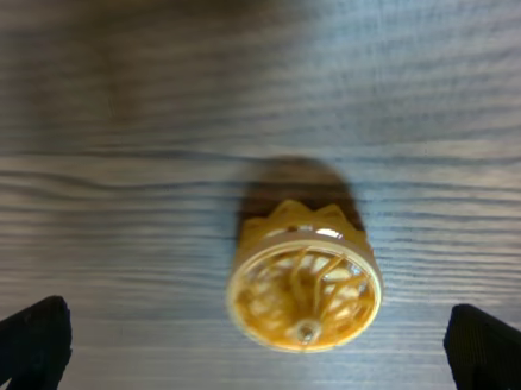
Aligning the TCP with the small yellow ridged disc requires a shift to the right.
